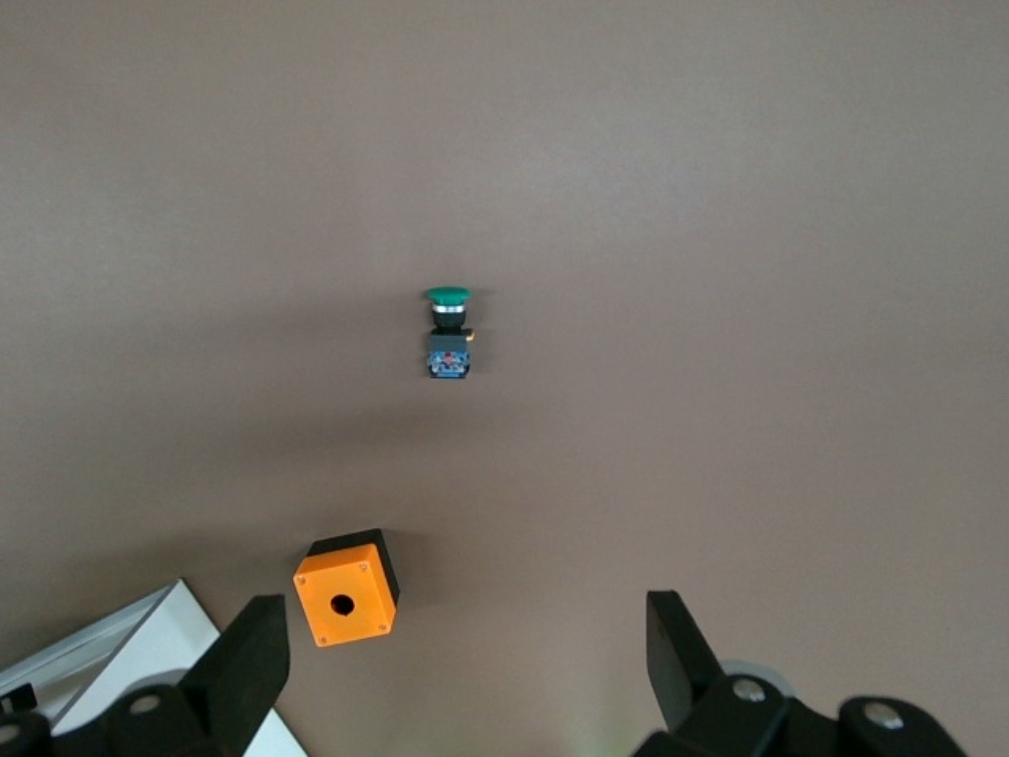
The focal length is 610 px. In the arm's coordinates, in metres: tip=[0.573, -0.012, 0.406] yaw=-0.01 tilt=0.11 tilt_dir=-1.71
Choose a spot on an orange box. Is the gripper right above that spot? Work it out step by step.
Orange box: pixel (344, 579)
Where the gripper would land: (497, 346)
Error right in the image ≈ -0.142 m
Error up in the image ≈ -0.202 m
Image right, in the arm's axes = (cos(yaw), sin(yaw)) = (cos(-0.01), sin(-0.01)) = (1.000, -0.010)
Image up, in the arm's axes = (-sin(yaw), cos(yaw)) = (0.010, 1.000)
Move = error right · image right + error up · image up = -0.142 · (1.000, -0.010) + (-0.202) · (0.010, 1.000) = (-0.144, -0.201) m
Target = tip + move = (0.573, -0.012) + (-0.144, -0.201) = (0.429, -0.213) m
Length of the move = √((-0.144)² + (-0.201)²) = 0.247 m
Lined up (within 0.02 m)? 0.247 ≥ 0.02, so no
